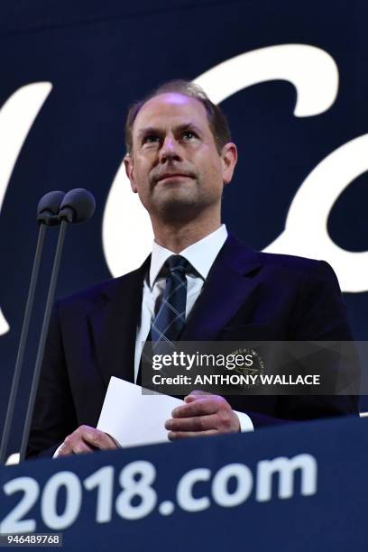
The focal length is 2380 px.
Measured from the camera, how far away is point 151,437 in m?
4.08

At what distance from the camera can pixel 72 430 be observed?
15.6 feet

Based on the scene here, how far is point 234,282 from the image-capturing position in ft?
15.8

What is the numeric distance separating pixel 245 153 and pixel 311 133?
241mm

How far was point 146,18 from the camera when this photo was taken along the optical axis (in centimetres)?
798

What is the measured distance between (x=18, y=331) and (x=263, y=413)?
3.15 meters

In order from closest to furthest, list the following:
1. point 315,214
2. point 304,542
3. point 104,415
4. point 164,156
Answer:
point 304,542, point 104,415, point 164,156, point 315,214

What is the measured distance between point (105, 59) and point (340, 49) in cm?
97

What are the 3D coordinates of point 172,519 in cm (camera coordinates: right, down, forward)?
(-1, 26, 255)

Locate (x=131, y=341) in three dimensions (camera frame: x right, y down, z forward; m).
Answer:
(-0.10, 0.13, 4.70)

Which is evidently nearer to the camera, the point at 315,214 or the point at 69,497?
the point at 69,497

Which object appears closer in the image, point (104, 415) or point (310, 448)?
point (310, 448)

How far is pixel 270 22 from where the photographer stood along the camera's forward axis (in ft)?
25.0

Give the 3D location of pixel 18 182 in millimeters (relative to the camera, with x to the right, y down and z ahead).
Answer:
(-549, -310, 7883)

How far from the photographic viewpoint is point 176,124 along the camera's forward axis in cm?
511

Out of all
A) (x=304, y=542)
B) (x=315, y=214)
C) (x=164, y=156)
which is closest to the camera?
(x=304, y=542)

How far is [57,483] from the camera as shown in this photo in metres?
2.69

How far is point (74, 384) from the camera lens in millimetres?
4656

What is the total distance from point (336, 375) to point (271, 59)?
3196mm

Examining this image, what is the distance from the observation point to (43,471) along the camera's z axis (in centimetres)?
272

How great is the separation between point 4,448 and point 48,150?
4.19m

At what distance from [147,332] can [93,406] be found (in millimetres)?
268

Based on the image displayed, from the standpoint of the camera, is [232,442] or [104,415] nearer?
[232,442]
